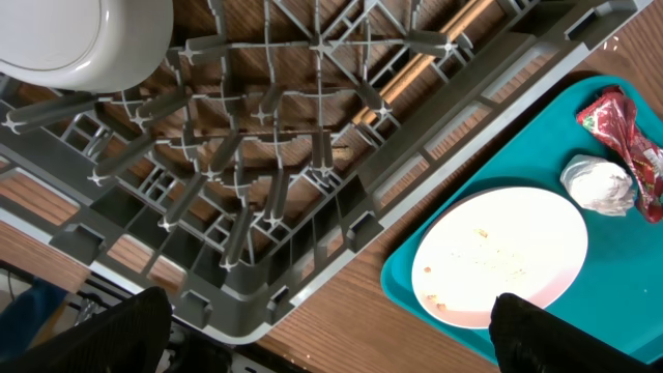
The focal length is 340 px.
the small red printed wrapper distance from lens: 30 cm
the small white dish located at x=502, y=245 separation from fingertips: 33 cm
the small red printed wrapper side relative to gripper (left/right): Right
